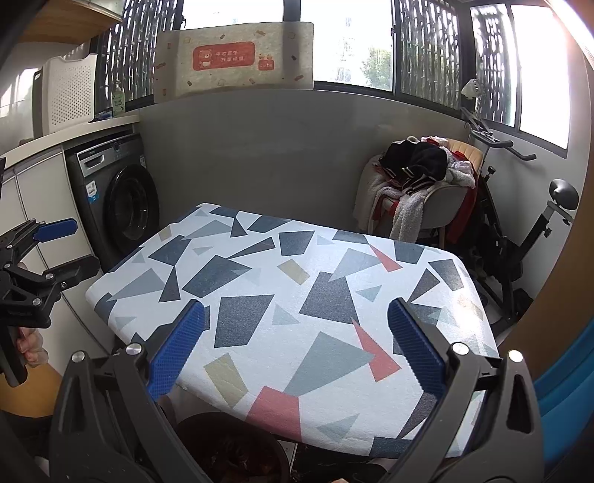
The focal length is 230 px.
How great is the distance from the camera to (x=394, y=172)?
1.13m

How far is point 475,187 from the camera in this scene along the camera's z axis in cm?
87.9

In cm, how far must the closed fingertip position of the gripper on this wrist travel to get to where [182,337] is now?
6.9

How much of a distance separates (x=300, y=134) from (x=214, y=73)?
66.7 centimetres

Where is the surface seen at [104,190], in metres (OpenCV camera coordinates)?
(-0.834, -0.206, 0.713)

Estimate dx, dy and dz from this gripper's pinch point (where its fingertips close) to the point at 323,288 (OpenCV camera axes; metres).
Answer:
(0.055, 0.073, 0.359)

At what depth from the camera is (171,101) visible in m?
0.99

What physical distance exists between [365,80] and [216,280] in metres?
1.52

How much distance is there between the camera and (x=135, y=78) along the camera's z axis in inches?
38.11

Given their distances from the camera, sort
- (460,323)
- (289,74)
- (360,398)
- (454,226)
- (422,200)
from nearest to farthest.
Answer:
(360,398) < (460,323) < (422,200) < (454,226) < (289,74)

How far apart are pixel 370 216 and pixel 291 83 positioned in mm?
923

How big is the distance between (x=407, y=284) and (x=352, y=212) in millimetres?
1060

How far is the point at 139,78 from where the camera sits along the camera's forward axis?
0.98 meters

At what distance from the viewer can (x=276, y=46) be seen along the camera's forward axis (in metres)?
1.02

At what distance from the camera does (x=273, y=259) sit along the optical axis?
22.75 inches

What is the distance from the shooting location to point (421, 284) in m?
0.49

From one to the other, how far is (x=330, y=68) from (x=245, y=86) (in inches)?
22.39

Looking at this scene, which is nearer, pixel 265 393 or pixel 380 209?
pixel 265 393

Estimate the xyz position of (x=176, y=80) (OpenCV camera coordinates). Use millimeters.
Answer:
(-722, -941, 982)

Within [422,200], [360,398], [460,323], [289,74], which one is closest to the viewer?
[360,398]

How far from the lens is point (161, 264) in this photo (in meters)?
0.53

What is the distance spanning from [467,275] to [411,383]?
41.8 cm

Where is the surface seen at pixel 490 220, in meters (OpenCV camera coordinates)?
(1.134, -0.104, 0.978)

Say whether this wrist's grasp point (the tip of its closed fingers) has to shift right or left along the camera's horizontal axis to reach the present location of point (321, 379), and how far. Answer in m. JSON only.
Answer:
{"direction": "right", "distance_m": 0.037}

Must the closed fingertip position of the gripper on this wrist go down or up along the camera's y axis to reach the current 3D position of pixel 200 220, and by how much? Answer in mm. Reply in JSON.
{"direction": "up", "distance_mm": 100}

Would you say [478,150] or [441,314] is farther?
[478,150]

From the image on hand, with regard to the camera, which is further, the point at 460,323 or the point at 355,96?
the point at 355,96
